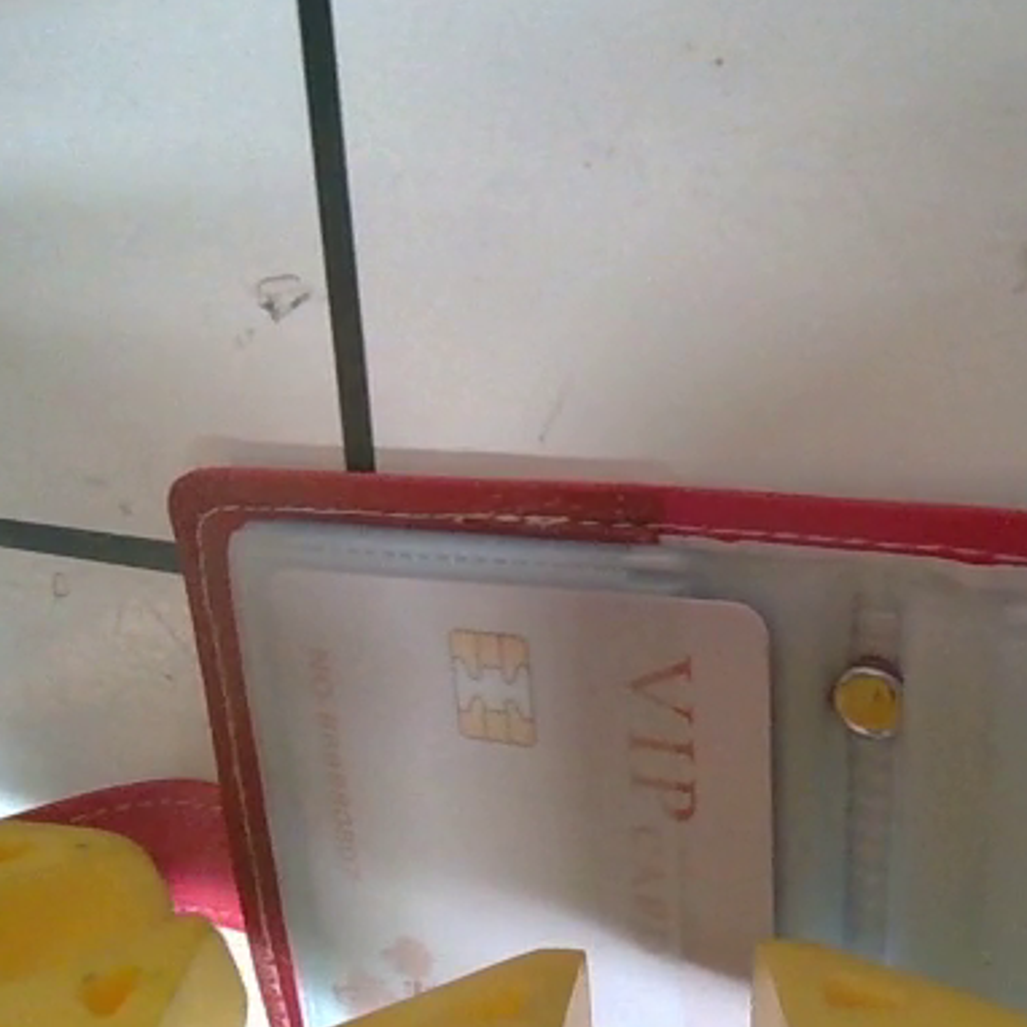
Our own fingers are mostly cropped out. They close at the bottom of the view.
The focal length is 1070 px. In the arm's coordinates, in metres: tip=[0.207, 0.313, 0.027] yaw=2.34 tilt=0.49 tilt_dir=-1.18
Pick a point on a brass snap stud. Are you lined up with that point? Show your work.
Brass snap stud: pixel (867, 697)
Going straight down, the gripper lands at: (705, 956)
Offset right in the picture ≈ 0.014 m
Offset up in the picture ≈ 0.027 m
Picture right, in the arm's axes = (cos(yaw), sin(yaw)) = (cos(2.34), sin(2.34)) = (-0.696, 0.718)
Picture up, in the arm's axes = (-sin(yaw), cos(yaw)) = (-0.718, -0.696)
Move = offset right × picture right + offset up × picture up = 0.014 × (-0.696, 0.718) + 0.027 × (-0.718, -0.696) = (-0.029, -0.009) m
Target = tip + move = (0.207, 0.313) + (-0.029, -0.009) = (0.178, 0.304) m
Distance to move = √((-0.029)² + (-0.009)²) = 0.030 m
Lined up (within 0.02 m)? 0.030 ≥ 0.02, so no
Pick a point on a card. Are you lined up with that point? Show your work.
Card: pixel (568, 735)
Going straight down, the gripper lands at: (705, 956)
Offset right in the picture ≈ -0.014 m
Offset up in the picture ≈ 0.020 m
Picture right, in the arm's axes = (cos(yaw), sin(yaw)) = (cos(2.34), sin(2.34)) = (-0.696, 0.718)
Picture up, in the arm's axes = (-sin(yaw), cos(yaw)) = (-0.718, -0.696)
Move = offset right × picture right + offset up × picture up = -0.014 × (-0.696, 0.718) + 0.020 × (-0.718, -0.696) = (-0.005, -0.024) m
Target = tip + move = (0.207, 0.313) + (-0.005, -0.024) = (0.202, 0.289) m
Distance to move = √((-0.005)² + (-0.024)²) = 0.025 m
Lined up (within 0.02 m)? 0.025 ≥ 0.02, so no
